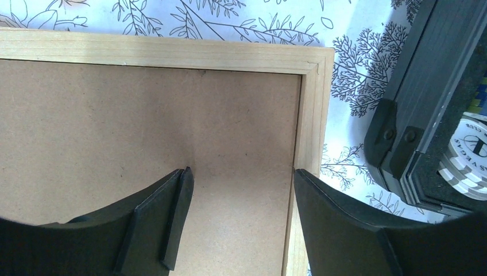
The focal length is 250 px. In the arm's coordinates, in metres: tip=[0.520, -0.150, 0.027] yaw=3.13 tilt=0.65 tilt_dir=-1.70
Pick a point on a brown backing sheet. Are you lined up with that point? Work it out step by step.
Brown backing sheet: at (105, 126)
Spot straight below the gripper: (240, 168)
Error right in the picture ≈ -0.077 m
Error up in the picture ≈ 0.027 m
Picture right, in the arm's axes = (cos(yaw), sin(yaw)) = (cos(3.13), sin(3.13)) = (-1.000, 0.012)
Picture up, in the arm's axes = (-sin(yaw), cos(yaw)) = (-0.012, -1.000)
Move = error right * picture right + error up * picture up = -0.077 * (-1.000, 0.012) + 0.027 * (-0.012, -1.000) = (0.077, -0.028) m
Goal = tip + move = (0.520, -0.150) + (0.077, -0.028) = (0.597, -0.178) m
Distance to move = sqrt(0.077^2 + (-0.028)^2) = 0.082 m
Lined up (within 0.02 m)? 0.082 >= 0.02, so no
